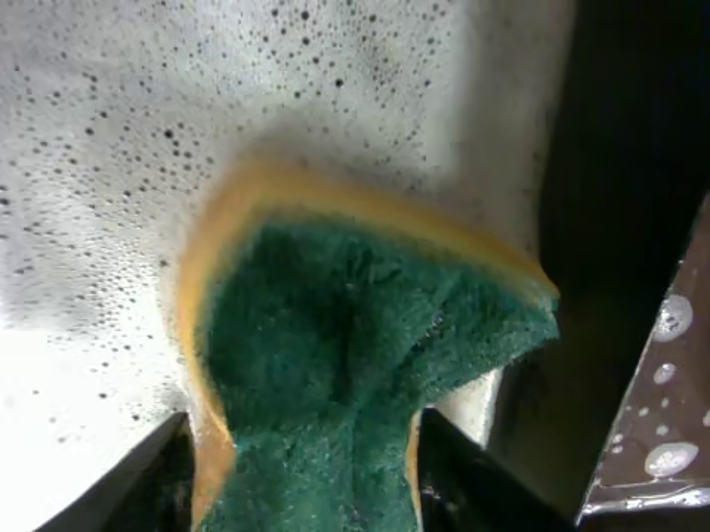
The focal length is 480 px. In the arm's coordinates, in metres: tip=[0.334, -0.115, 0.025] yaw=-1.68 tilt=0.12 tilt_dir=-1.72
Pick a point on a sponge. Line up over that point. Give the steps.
Sponge: at (352, 340)
Where the gripper would land: (304, 436)
Error right in the image ≈ 0.009 m
Error up in the image ≈ 0.021 m
Image right, in the arm's axes = (cos(yaw), sin(yaw)) = (cos(-1.68), sin(-1.68)) = (-0.109, -0.994)
Image up, in the arm's axes = (-sin(yaw), cos(yaw)) = (0.994, -0.109)
Move = error right × image right + error up × image up = 0.009 × (-0.109, -0.994) + 0.021 × (0.994, -0.109) = (0.020, -0.011) m
Target = tip + move = (0.334, -0.115) + (0.020, -0.011) = (0.354, -0.126) m
Distance to move = √(0.020² + (-0.011)²) = 0.023 m
Already lined up (within 0.02 m)? 0.023 ≥ 0.02, so no
